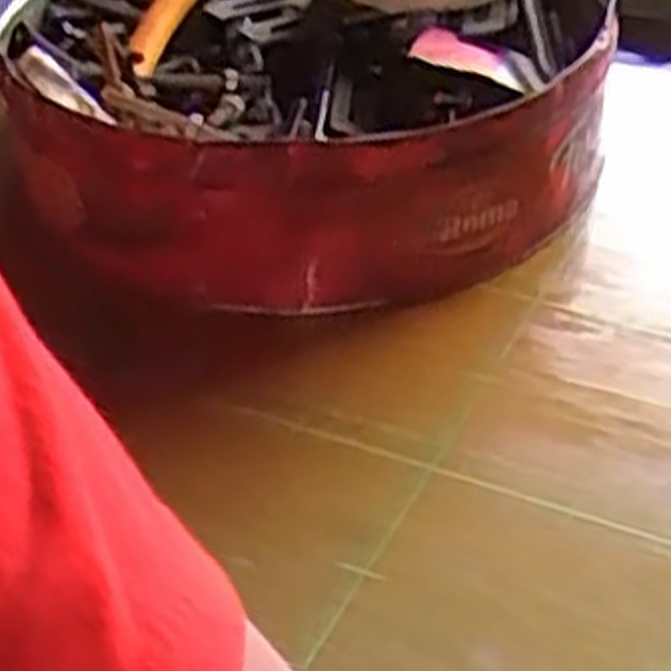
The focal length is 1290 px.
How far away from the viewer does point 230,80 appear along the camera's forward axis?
0.537 metres

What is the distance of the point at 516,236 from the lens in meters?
0.501

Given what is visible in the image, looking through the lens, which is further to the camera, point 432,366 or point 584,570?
point 432,366

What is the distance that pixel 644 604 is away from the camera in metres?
0.386

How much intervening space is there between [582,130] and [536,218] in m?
0.041

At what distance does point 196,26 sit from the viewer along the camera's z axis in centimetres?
59.2

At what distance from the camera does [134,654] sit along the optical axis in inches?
9.13

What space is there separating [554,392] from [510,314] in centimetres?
4.6

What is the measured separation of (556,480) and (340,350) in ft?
0.352

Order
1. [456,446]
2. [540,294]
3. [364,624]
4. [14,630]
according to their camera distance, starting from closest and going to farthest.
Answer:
[14,630] → [364,624] → [456,446] → [540,294]

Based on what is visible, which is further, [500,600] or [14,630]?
[500,600]

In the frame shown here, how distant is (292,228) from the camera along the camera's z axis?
1.591 feet

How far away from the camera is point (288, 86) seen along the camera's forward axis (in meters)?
0.560

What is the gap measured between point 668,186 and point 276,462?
50.5 centimetres

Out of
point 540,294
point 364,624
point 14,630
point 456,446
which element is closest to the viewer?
point 14,630

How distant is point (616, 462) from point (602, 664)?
0.273ft

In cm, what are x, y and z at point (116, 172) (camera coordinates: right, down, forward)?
(-8.1, -6.0, 49.0)

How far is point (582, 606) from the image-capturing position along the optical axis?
1.273 ft

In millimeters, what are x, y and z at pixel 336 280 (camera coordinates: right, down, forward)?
(1, -22, 514)

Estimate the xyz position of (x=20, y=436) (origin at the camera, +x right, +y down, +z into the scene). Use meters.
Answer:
(-0.055, 0.018, 0.231)

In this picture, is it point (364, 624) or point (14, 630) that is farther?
point (364, 624)

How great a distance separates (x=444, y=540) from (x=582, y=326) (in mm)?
117

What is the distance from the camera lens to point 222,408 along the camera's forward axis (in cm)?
45.9
